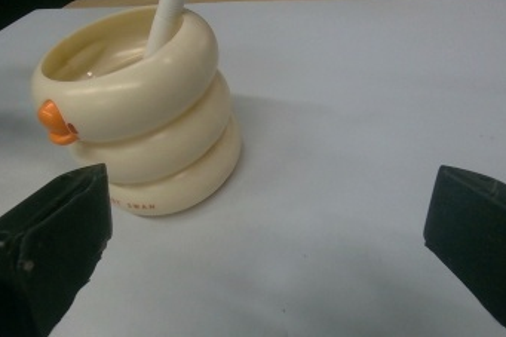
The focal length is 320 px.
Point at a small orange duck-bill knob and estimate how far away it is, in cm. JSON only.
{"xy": [63, 132], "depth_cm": 14.8}
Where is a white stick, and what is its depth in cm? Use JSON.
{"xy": [159, 34], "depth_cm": 17.0}
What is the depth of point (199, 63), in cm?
15.6
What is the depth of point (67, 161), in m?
0.27
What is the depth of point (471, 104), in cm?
21.9
